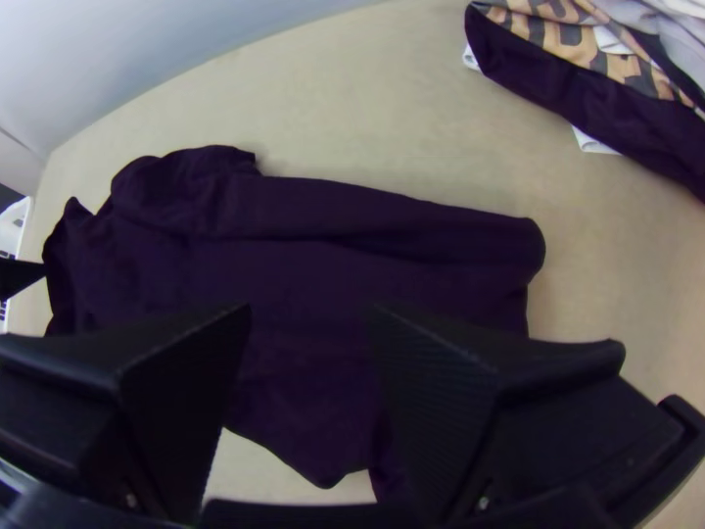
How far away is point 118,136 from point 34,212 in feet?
1.17

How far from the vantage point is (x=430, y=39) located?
0.30m

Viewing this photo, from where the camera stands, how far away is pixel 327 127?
0.31 meters

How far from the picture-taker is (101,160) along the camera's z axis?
0.43 m

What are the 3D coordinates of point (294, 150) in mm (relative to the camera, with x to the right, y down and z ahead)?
(-56, -110, 310)

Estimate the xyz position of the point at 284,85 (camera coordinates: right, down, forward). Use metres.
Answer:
(-0.075, -0.203, 0.340)

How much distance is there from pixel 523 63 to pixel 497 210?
0.413 ft

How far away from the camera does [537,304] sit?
216 millimetres

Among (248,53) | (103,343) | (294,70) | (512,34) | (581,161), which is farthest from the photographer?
(248,53)

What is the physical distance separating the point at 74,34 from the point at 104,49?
0.267 feet

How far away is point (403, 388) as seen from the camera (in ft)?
0.27

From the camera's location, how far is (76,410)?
1.32 inches

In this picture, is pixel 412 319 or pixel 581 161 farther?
pixel 581 161

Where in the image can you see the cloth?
[282,265]

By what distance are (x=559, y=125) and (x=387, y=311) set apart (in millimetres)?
263

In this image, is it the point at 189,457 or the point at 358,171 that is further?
the point at 358,171

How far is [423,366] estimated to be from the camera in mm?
69

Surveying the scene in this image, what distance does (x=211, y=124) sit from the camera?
0.36m
